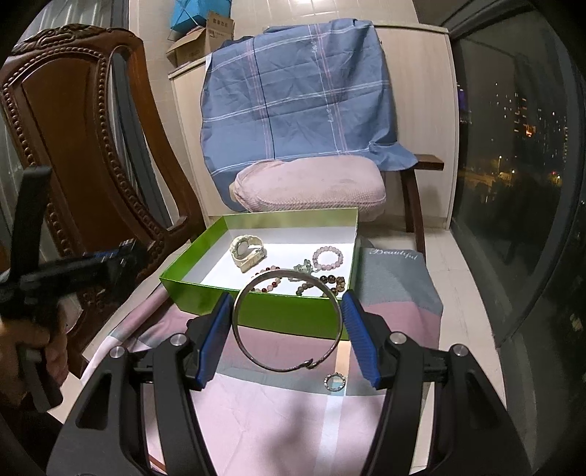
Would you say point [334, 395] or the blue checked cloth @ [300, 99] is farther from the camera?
blue checked cloth @ [300, 99]

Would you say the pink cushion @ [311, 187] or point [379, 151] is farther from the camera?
point [379, 151]

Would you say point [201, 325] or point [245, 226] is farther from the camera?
point [245, 226]

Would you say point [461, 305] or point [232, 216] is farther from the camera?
point [461, 305]

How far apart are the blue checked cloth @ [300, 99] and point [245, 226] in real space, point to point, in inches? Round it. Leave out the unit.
30

